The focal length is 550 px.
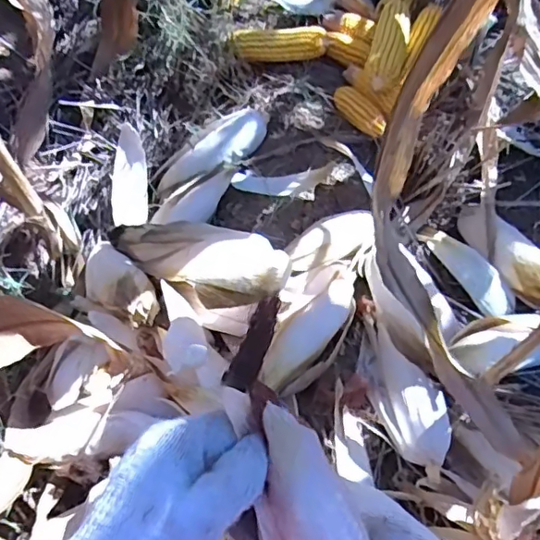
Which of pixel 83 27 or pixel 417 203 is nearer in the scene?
pixel 417 203

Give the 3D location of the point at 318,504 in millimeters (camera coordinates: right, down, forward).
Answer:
(25, 119, 280)

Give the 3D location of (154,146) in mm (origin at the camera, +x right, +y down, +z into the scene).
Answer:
(-196, -210, 938)

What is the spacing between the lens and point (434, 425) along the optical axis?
2.152 ft

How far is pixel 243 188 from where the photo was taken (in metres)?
0.852

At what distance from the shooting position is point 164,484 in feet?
0.855

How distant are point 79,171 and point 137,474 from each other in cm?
77.6

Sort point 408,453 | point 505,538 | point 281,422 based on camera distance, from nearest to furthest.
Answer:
point 281,422, point 505,538, point 408,453

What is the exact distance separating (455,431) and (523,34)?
0.499 m

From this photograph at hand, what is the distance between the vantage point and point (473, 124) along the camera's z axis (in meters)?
0.793

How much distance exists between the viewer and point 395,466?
0.681m

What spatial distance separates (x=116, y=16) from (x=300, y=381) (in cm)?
72.4

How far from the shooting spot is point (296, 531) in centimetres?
27.6

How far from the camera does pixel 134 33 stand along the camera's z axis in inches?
38.51

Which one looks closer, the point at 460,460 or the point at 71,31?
the point at 460,460

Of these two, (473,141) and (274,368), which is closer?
(274,368)

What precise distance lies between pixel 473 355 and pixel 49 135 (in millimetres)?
776

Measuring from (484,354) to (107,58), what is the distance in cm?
81.7

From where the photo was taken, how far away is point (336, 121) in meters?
0.882

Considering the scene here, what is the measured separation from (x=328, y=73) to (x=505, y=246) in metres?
0.406

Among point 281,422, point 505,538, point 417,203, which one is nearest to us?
point 281,422

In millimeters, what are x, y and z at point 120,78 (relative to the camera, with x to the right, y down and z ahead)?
(-273, -351, 1006)

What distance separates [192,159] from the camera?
860mm
